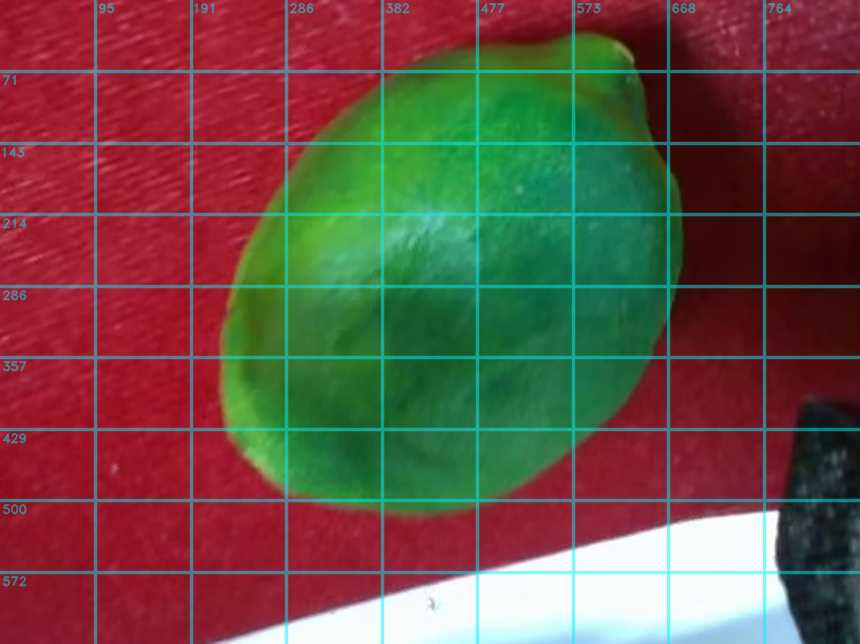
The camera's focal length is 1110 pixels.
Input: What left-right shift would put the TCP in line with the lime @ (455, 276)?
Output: 1.4 cm right.
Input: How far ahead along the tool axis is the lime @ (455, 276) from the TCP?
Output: Roughly 3.7 cm.
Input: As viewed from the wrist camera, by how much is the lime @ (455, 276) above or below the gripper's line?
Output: 0.8 cm up.
